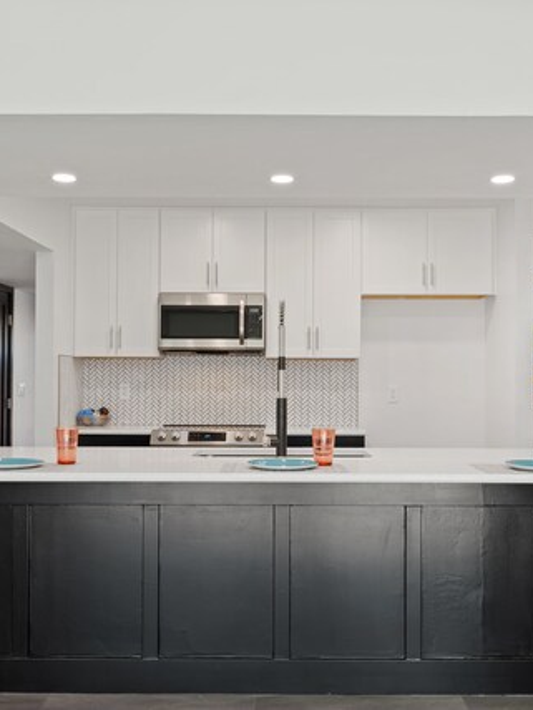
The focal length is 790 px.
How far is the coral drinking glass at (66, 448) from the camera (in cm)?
301.6
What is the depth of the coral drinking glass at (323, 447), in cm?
300.4
